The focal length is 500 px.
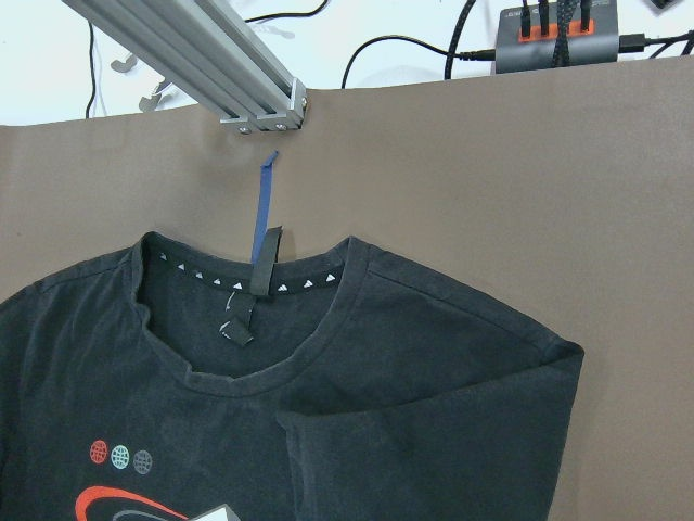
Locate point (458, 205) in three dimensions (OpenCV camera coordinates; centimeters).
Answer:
(7.5, -3.6, 34.1)

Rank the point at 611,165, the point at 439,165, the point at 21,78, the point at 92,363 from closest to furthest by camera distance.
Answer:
1. the point at 611,165
2. the point at 439,165
3. the point at 92,363
4. the point at 21,78

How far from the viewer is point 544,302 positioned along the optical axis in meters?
0.311

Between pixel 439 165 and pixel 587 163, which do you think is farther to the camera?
pixel 439 165

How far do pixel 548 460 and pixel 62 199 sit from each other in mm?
467

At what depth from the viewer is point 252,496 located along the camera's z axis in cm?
35.1

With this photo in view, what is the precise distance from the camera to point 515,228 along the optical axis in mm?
324

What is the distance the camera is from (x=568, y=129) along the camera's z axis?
324mm

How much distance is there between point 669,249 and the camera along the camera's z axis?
0.291m

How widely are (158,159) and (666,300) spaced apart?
1.315 ft

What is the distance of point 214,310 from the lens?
39.2 cm

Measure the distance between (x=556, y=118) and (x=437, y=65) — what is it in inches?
6.92

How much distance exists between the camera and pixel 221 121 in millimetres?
392

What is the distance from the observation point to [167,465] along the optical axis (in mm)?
381

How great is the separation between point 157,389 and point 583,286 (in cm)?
31.9

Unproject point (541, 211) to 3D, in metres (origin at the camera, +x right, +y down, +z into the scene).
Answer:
(0.123, -0.031, 0.321)

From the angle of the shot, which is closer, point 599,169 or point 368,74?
point 599,169

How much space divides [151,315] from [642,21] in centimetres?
47.1

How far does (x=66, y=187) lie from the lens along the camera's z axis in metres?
0.481

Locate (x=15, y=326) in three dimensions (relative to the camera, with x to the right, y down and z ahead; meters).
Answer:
(-0.304, 0.062, 0.458)

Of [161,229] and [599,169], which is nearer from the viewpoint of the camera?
[599,169]

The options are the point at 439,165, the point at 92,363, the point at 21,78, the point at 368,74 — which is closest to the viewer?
the point at 439,165

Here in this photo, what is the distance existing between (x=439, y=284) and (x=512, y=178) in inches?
3.35
